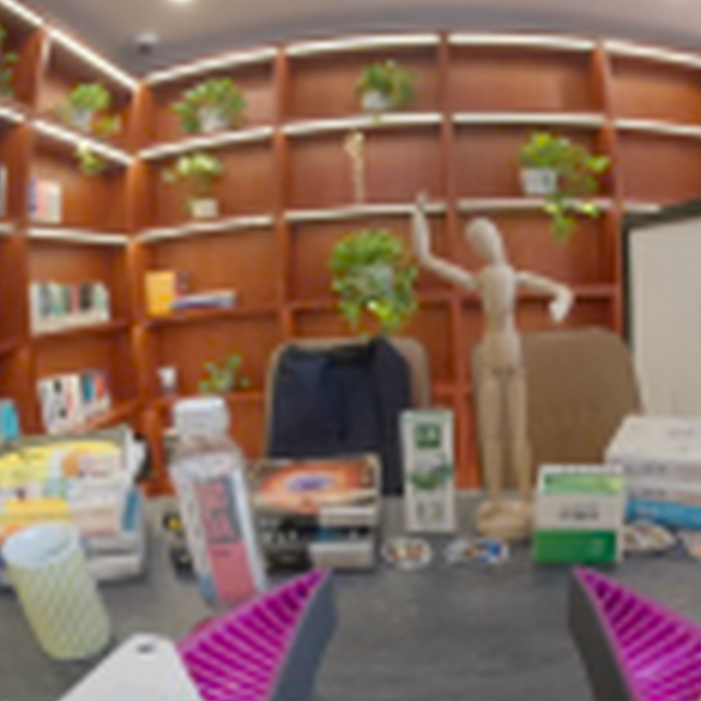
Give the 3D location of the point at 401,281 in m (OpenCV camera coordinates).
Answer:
(0.221, -0.308, 2.319)

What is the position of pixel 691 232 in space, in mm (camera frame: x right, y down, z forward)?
(719, -264, 942)

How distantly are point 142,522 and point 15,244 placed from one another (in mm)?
1585

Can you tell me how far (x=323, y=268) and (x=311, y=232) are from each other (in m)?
0.19

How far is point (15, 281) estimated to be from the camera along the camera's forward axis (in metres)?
1.65

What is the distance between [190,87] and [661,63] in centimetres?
248.0

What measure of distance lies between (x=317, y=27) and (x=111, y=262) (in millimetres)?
1599

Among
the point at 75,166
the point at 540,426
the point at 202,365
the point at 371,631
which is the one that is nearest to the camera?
the point at 371,631

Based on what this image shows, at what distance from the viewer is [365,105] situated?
90.03 inches

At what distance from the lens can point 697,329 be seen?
958mm

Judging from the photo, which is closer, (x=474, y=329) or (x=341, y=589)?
(x=341, y=589)

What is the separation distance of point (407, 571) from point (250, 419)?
2244mm

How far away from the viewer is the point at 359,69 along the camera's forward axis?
2.39 m

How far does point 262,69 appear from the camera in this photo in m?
2.45

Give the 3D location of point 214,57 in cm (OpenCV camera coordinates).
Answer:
(-74.9, -146.5, 231.3)

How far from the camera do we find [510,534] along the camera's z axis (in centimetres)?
50.6

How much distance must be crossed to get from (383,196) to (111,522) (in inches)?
86.18

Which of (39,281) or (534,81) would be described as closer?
(39,281)

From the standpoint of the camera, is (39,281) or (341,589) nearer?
(341,589)

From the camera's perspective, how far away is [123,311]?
2625mm

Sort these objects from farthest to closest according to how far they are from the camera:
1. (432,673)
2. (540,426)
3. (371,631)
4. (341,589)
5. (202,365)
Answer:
1. (202,365)
2. (540,426)
3. (341,589)
4. (371,631)
5. (432,673)

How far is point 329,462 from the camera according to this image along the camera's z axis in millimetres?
660

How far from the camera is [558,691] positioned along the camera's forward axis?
0.28m
